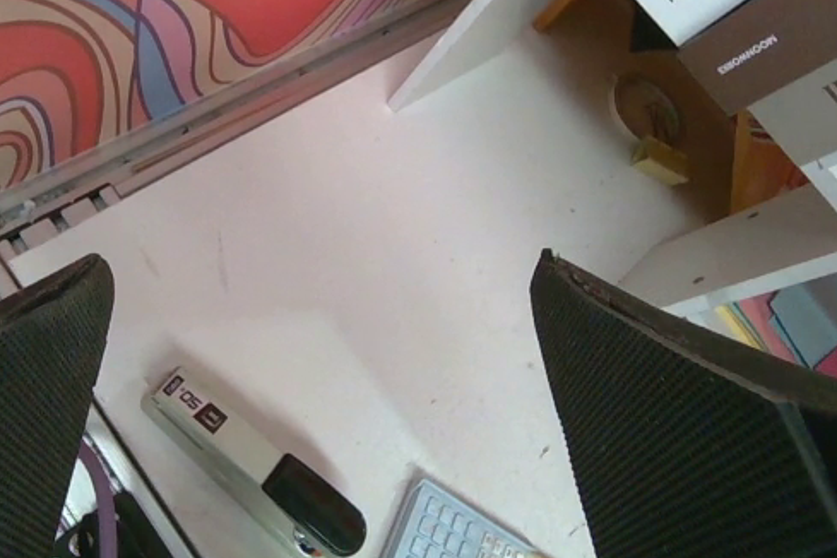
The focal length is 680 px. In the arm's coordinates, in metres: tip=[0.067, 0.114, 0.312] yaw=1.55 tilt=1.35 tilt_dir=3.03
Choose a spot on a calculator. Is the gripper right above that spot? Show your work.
Calculator: at (449, 553)
Spot straight below the gripper: (140, 427)
Gap right in the picture: about 0.200 m
Gap up in the picture: about -0.071 m
Picture right, in the arm's axes = (cos(yaw), sin(yaw)) = (cos(1.55), sin(1.55)) = (0.021, 1.000)
Picture up, in the arm's axes = (-sin(yaw), cos(yaw)) = (-1.000, 0.021)
Move = gap right * picture right + gap up * picture up = 0.200 * (0.021, 1.000) + (-0.071) * (-1.000, 0.021) = (0.075, 0.199) m
Goal = tip + move = (0.067, 0.114) + (0.075, 0.199) = (0.142, 0.313) m
Distance to move = sqrt(0.075^2 + 0.199^2) = 0.213 m
Lined up (within 0.02 m)? 0.213 >= 0.02, so no
